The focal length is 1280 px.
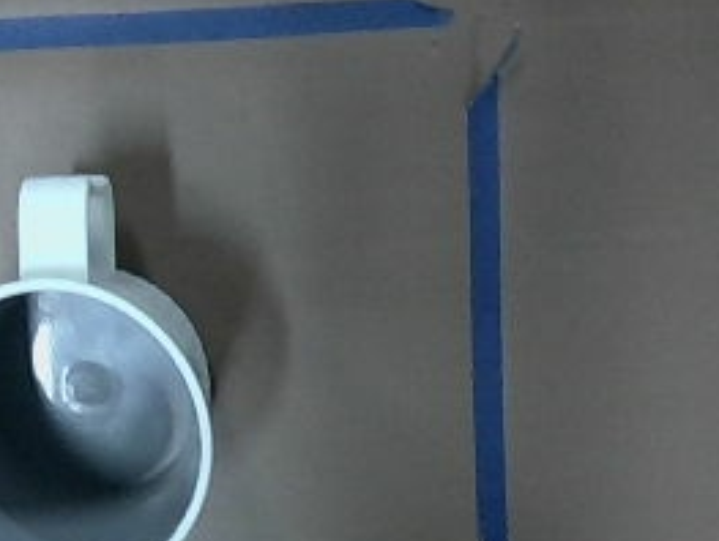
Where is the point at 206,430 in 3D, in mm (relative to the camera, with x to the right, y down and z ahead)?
(-39, 40, 320)

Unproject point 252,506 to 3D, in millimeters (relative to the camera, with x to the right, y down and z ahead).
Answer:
(-35, 79, 421)

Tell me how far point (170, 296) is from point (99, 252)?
6.9 cm

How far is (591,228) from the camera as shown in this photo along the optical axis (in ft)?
1.376

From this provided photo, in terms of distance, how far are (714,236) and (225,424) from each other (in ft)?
0.554

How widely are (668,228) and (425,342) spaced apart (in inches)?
3.37

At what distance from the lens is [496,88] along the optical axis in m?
0.411

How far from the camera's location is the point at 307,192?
1.346 feet

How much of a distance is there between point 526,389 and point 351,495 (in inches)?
2.65

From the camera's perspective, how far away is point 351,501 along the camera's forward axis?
42.3cm

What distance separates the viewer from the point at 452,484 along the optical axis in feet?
1.396

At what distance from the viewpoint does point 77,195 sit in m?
0.322

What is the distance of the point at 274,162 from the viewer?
40.8cm

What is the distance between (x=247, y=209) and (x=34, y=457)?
0.107 metres

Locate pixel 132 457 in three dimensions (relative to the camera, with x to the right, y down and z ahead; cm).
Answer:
(-7.5, 6.2, 41.3)

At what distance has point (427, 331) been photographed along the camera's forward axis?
1.374 feet

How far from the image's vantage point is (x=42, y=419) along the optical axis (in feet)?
1.344
